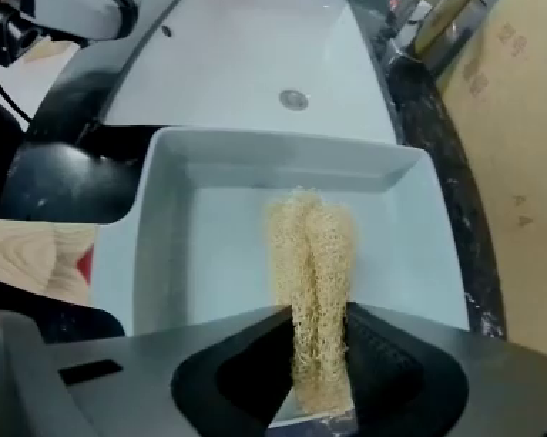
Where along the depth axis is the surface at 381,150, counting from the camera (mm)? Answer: 141 mm
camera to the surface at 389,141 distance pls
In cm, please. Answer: 21.3 cm
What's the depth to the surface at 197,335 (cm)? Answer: 7.4 cm
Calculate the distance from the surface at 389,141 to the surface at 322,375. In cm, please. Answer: 23.4 cm
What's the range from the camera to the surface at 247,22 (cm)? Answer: 33.3 cm
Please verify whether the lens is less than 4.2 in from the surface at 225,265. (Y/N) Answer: N
